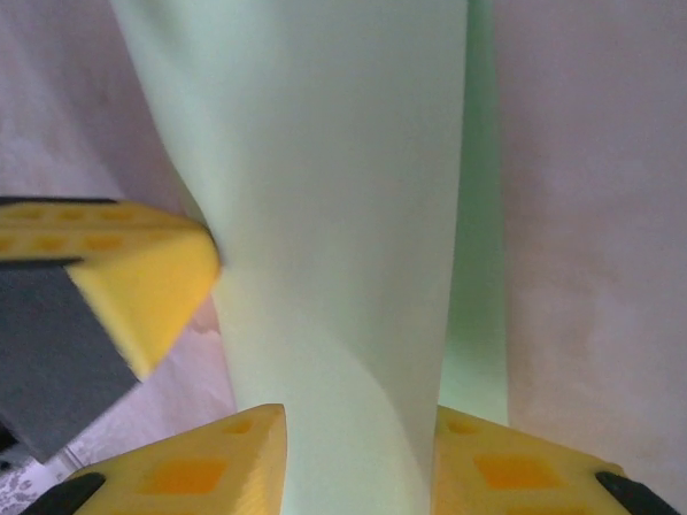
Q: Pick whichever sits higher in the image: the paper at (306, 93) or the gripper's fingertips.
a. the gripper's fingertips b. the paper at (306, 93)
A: b. the paper at (306, 93)
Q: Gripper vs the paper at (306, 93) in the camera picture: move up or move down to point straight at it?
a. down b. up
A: b. up
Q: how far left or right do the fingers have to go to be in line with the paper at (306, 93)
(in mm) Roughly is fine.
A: 9 mm to the left
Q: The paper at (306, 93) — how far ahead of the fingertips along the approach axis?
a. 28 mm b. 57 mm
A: a. 28 mm
